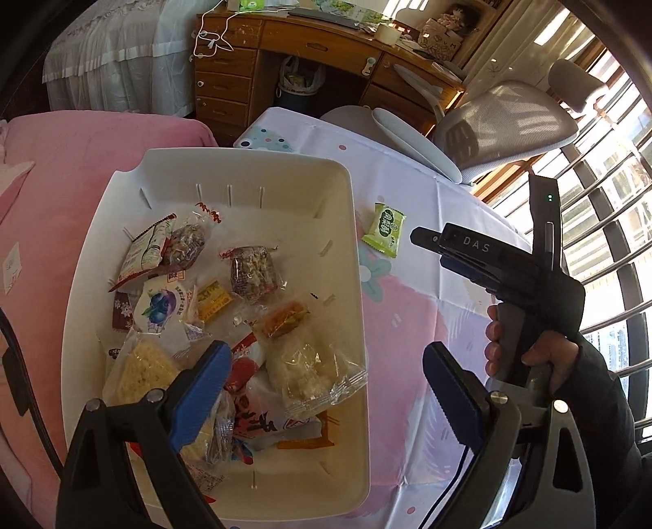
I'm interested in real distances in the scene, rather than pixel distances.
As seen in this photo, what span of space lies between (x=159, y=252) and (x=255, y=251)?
95 mm

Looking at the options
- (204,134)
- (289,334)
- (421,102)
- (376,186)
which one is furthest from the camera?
(421,102)

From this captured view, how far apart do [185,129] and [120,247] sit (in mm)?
442

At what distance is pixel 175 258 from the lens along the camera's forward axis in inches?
8.53

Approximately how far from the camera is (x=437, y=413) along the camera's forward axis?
0.848 feet

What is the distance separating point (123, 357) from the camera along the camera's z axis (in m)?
0.127

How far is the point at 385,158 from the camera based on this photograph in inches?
15.75

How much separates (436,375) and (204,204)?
296 mm

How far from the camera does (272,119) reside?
0.367m

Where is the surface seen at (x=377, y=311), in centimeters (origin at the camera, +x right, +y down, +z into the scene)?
(6.3, 4.2, 28.8)

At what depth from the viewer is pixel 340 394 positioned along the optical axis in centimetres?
15.2

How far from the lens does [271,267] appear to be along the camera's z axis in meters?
0.245

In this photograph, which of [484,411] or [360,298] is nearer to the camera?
[484,411]

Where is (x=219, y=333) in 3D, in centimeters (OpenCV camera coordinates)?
(-10.3, 5.6, 22.5)

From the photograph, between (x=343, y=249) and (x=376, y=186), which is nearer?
(x=343, y=249)

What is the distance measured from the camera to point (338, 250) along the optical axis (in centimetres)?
24.1

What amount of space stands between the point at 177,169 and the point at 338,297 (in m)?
0.220

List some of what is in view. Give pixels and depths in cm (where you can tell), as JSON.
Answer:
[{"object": "wooden desk", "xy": [326, 45]}, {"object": "blueberry packet", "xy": [161, 305], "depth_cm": 17.2}, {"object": "pink bed", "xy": [61, 171]}, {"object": "white bin", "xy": [245, 171], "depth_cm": 24.1}, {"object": "clear-wrapped rice cake", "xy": [314, 374]}, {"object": "yellow candy", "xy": [213, 300], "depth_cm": 22.4}]
